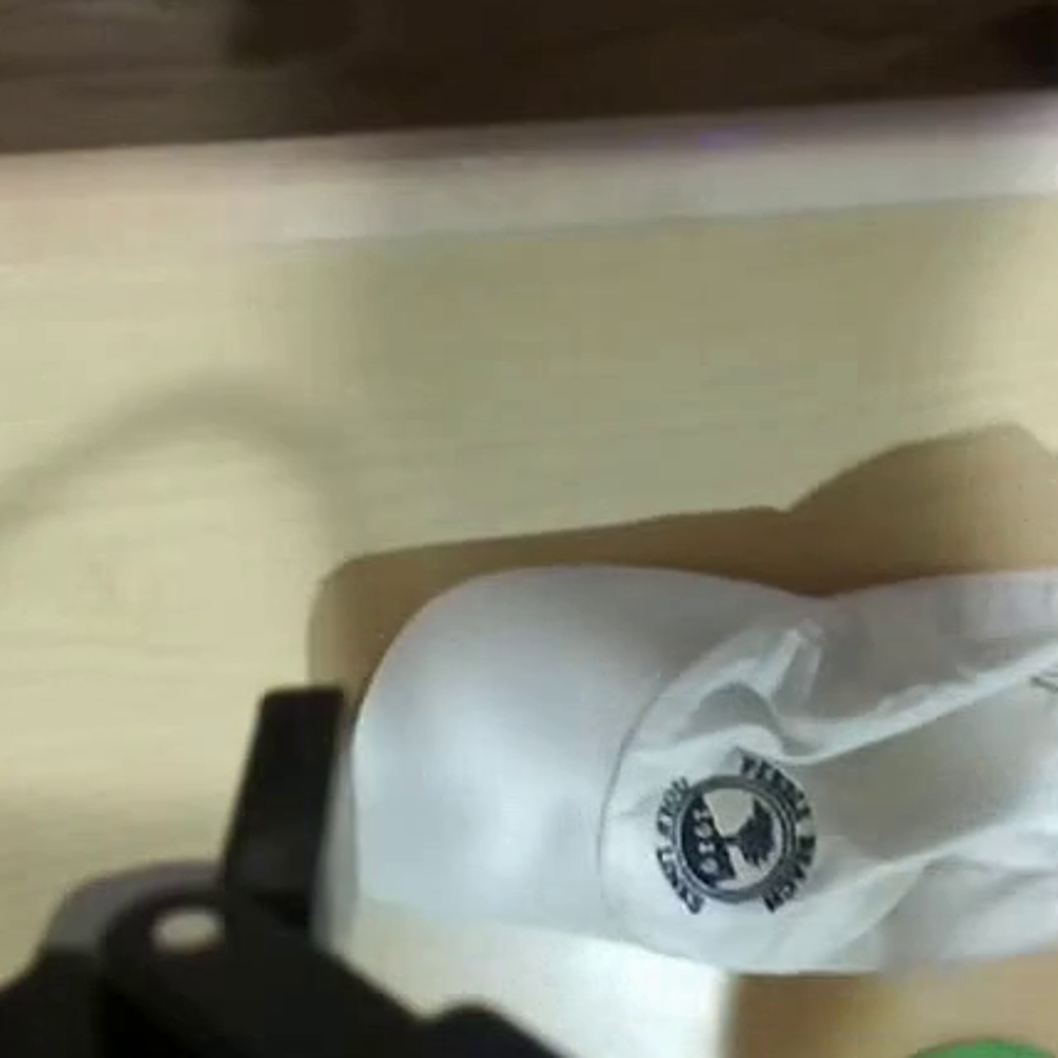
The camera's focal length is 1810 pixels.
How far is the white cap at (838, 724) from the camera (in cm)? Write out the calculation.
Physical size ≈ 11.0 cm
Edge pixels: (838, 595), (839, 966)
Size in pixels = √((839 − 838)² + (966 − 595)²) = 371 px
Distance = focal length × physical size ÷ size in pixels = 1810 × 11.0 ÷ 371 = 53.7 cm
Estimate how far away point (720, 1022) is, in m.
0.61
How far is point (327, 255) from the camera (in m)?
0.51
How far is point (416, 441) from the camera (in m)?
0.53
